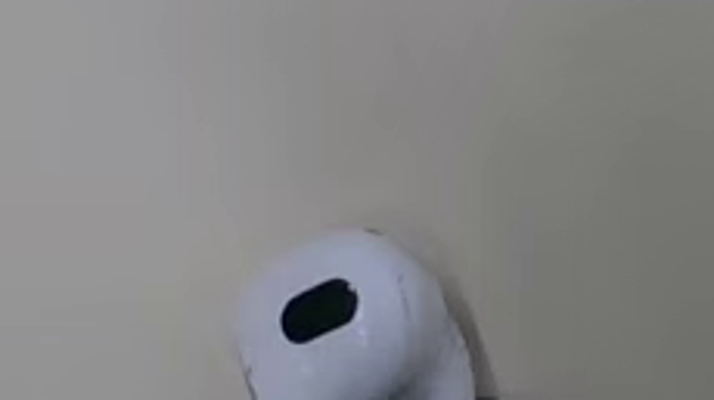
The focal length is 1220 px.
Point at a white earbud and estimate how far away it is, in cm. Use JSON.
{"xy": [349, 336], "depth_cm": 8.9}
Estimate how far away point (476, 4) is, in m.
0.103
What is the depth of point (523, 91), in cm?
10.3
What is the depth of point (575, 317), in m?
0.103
